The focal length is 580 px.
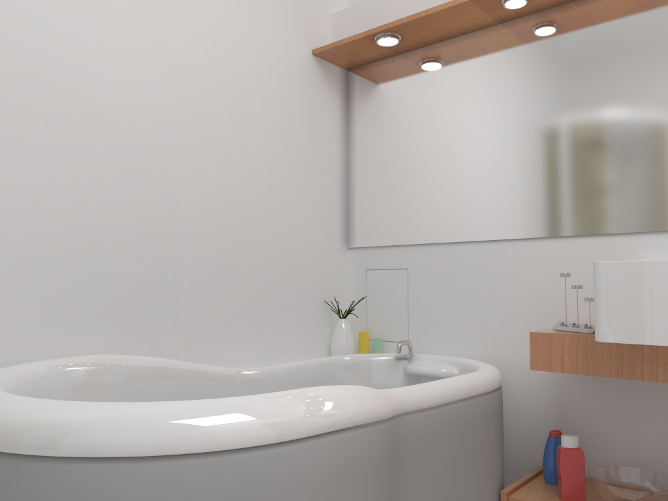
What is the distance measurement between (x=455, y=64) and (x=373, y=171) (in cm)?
60

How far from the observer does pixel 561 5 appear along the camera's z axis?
7.24ft

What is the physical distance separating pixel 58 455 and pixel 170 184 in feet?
4.17

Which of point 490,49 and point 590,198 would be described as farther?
point 490,49

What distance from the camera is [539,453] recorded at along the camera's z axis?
7.18 feet

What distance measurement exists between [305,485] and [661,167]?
1639 millimetres

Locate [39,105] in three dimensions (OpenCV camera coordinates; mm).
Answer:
(-878, -433, 1725)

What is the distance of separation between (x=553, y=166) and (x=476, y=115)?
0.40m

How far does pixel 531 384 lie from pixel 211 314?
1.25 metres

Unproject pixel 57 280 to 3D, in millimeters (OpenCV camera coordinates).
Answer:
(-834, 90, 1747)

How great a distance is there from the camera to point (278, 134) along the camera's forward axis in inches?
98.0

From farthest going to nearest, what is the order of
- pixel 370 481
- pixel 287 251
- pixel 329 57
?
pixel 329 57 → pixel 287 251 → pixel 370 481

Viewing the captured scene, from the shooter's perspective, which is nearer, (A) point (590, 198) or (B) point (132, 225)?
(B) point (132, 225)

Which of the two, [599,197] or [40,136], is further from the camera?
[599,197]

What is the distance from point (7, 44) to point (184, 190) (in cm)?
70

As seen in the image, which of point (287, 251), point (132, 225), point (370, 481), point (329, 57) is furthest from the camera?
point (329, 57)

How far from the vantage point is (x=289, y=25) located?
2.57 metres

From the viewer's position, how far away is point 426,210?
255cm

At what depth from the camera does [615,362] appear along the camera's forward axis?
1.70 metres

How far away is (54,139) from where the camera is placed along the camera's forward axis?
1756 mm

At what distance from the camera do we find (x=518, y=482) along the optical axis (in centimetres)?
200

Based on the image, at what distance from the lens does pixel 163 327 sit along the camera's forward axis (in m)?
2.02

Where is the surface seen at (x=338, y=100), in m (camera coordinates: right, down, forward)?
(0.02, -0.73, 2.82)
